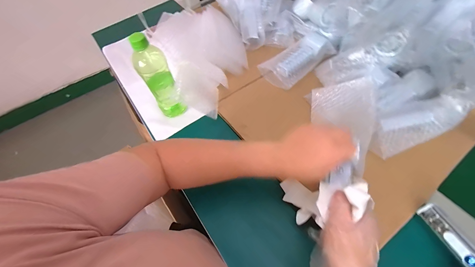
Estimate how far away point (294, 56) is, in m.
0.558
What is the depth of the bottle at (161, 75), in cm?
47.0
